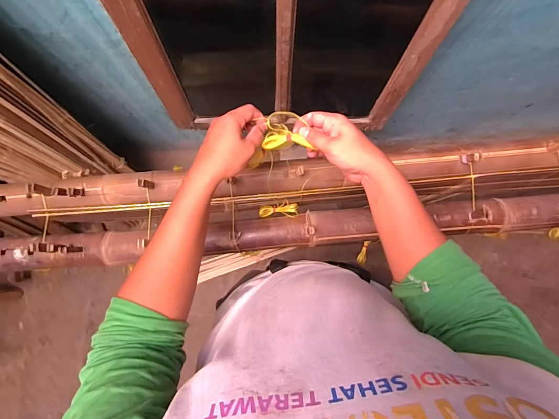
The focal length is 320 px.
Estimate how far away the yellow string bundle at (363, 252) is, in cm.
74.5
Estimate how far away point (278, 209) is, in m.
0.661
